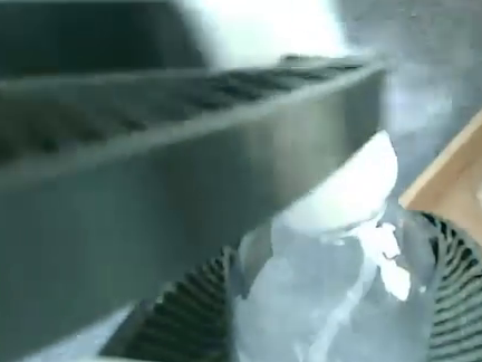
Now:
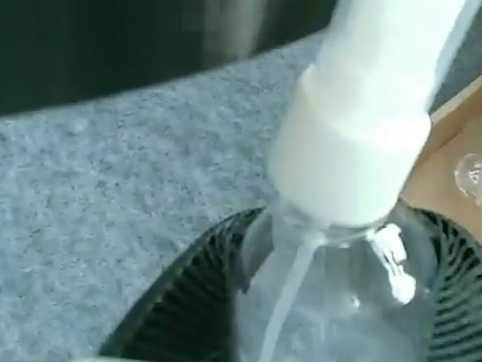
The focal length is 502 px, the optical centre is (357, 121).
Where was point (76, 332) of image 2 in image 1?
out of view
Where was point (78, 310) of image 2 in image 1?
out of view
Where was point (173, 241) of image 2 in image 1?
hidden
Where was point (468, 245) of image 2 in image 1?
on the gripper
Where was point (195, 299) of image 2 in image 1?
on the gripper
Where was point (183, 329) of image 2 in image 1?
on the gripper
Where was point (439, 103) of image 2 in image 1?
[457, 126]
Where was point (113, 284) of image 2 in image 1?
out of view
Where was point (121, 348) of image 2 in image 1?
on the gripper
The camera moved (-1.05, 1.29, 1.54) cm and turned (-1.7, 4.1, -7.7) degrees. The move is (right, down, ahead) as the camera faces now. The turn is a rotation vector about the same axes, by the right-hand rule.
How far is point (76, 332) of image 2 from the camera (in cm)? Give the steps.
In image 1: out of view, so can't triangulate
Estimated depth ~ 19.8 cm
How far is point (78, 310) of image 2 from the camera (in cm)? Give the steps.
In image 1: out of view, so can't triangulate
Estimated depth ~ 20.3 cm
